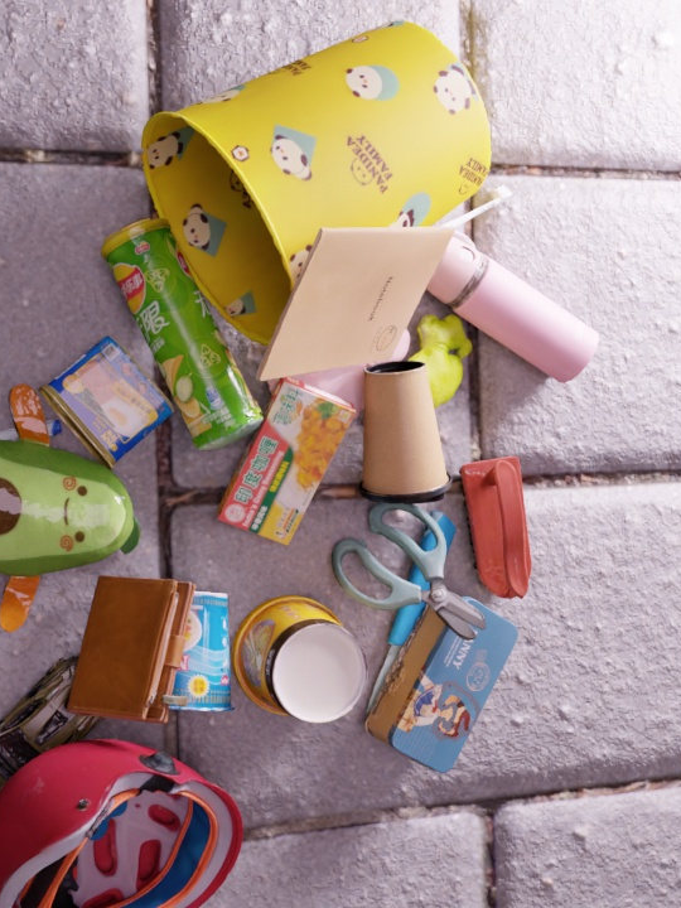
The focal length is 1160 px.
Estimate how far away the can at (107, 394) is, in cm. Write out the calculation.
Edges: (75, 362), (143, 439)
True span across the line of sight ≈ 9.7 cm
Span in the image = sqrt((143 - 75)^2 + (439 - 362)^2) = 103 px
Distance = focal length * true span / span in the image = 1160 * 9.7 / 103 = 109.2 cm
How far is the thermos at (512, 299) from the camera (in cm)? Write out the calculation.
Edges: (441, 260), (586, 367)
True span across the line of sight ≈ 18.7 cm
Span in the image = sqrt((586 - 441)^2 + (367 - 260)^2) = 180 px
Distance = focal length * true span / span in the image = 1160 * 18.7 / 180 = 120.5 cm
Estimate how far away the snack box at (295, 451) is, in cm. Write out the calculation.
Edges: (319, 390), (251, 531)
True span across the line of sight ≈ 15.2 cm
Span in the image = sqrt((319 - 251)^2 + (531 - 390)^2) = 157 px
Distance = focal length * true span / span in the image = 1160 * 15.2 / 157 = 112.3 cm
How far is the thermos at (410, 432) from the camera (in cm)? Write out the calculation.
Edges: (407, 361), (407, 503)
True span across the line of sight ≈ 14.1 cm
Span in the image = 503 - 361 = 142 px
Distance = focal length * true span / span in the image = 1160 * 14.1 / 142 = 115.2 cm
